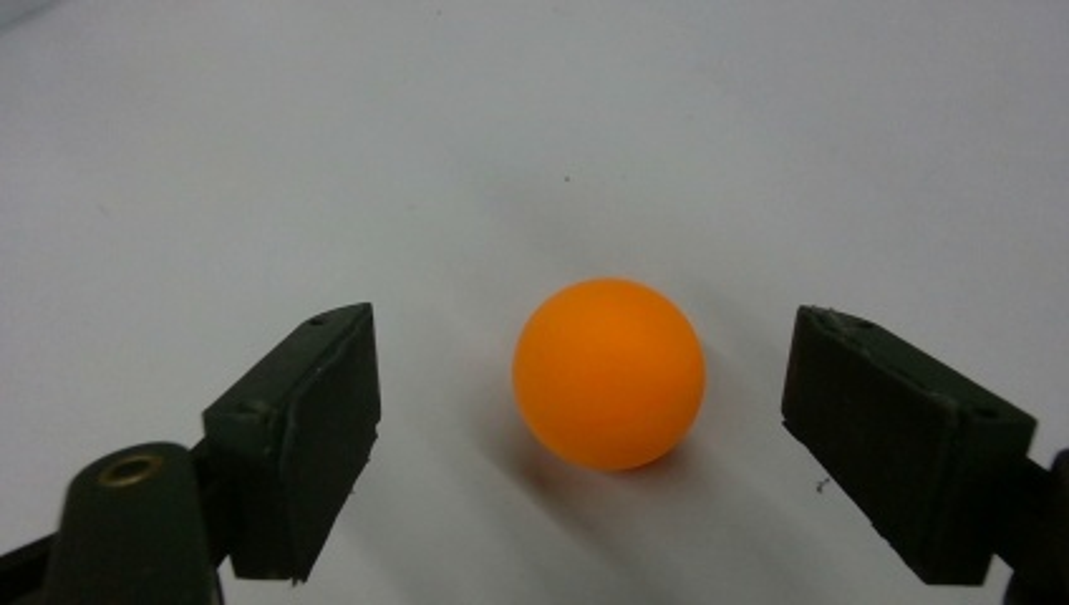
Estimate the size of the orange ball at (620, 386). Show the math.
Actual size ≈ 3.8 cm
Edge pixels: (540, 306), (678, 443)
Size in pixels = sqrt((678 - 540)^2 + (443 - 306)^2) = 194 px
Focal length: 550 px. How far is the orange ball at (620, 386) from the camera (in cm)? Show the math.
Distance = focal length * actual size / size in pixels = 550 * 3.8 / 194 = 10.8 cm
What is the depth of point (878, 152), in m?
0.167
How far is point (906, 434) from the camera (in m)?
0.068
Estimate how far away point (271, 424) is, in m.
0.061
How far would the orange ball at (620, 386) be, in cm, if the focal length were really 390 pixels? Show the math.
Distance = focal length * actual size / size in pixels = 390 * 3.8 / 194 = 7.6 cm
